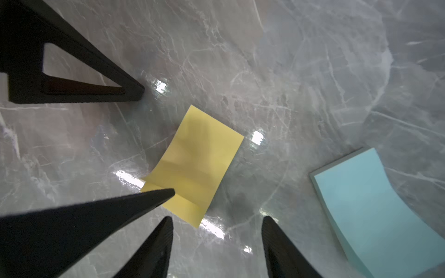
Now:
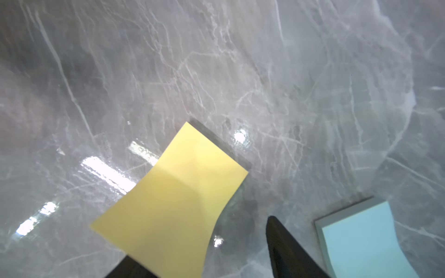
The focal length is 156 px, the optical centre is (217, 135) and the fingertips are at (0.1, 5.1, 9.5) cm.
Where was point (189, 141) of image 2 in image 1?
[195, 117]
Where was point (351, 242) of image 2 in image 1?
[343, 187]
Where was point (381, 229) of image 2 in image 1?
[371, 173]
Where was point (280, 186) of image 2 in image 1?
[275, 146]
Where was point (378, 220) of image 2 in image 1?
[367, 166]
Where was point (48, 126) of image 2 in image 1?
[96, 119]
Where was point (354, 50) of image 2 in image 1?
[326, 24]
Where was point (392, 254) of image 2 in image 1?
[387, 196]
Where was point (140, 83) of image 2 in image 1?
[157, 80]
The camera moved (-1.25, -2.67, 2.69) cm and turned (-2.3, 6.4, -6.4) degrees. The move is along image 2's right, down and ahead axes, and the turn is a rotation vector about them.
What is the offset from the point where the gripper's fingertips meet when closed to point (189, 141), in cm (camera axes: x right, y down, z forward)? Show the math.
Same point in image 1: (195, 117)
Lens distortion: small
Corrected for the turn = (195, 117) rotated by (2.3, -6.4, 6.4) degrees = (179, 107)
Shift in y = 107 − 141 = -34 px
Pixels from centre = 107 − 135 = -28 px
Depth = (focal length × move down − pixels from centre × move ahead) ÷ shift = (156 × (-2.67) − (-28) × 2.69) ÷ (-34) = (-416.52 − (-75.32)) ÷ (-34) = -341.2 ÷ (-34) = 10.0 cm
Right of the camera = (x − centre x) × depth ÷ focal length = (189 − 217) × 10.0 ÷ 156 = -1.8 cm
Down from the camera = (y − centre y) × depth ÷ focal length = (141 − 135) × 10.0 ÷ 156 = 0.4 cm
Offset = (right, down, depth) − fingertips = (-1.8, 0.4, 10.0) − (0.1, 5.1, 9.5) = (-1.9, -4.7, 0.5) cm
If I closed now, would that point be between the fingertips? no
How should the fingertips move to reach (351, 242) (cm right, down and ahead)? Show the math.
Same point in image 1: (343, 187)
Lens distortion: small
Corrected for the turn = (343, 187) rotated by (2.3, -6.4, 6.4) degrees = (310, 188)
Shift in y = 188 − 242 = -54 px
Pixels from centre = 188 − 135 = 53 px
Depth = (focal length × move down − pixels from centre × move ahead) ÷ shift = (156 × (-2.67) − 53 × 2.69) ÷ (-54) = (-416.52 − 142.57) ÷ (-54) = -559.09 ÷ (-54) = 10.4 cm
Right of the camera ≈ 8.9 cm
Down from the camera ≈ 6.7 cm
Offset = (right, down, depth) − fingertips = (8.9, 6.7, 10.4) − (0.1, 5.1, 9.5) = (8.8, 1.6, 0.9) cm
If I closed now, would that point be between the fingertips? no
